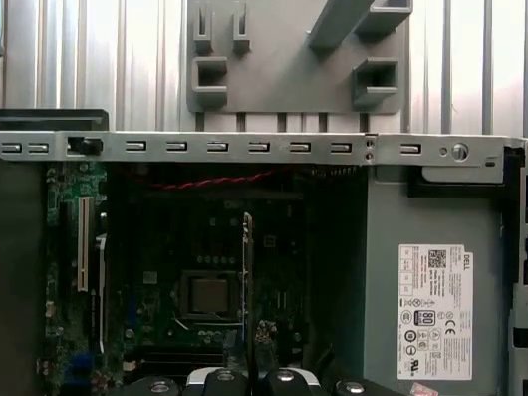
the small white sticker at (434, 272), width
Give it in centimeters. 4.2 cm
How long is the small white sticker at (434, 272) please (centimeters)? 7.7 cm
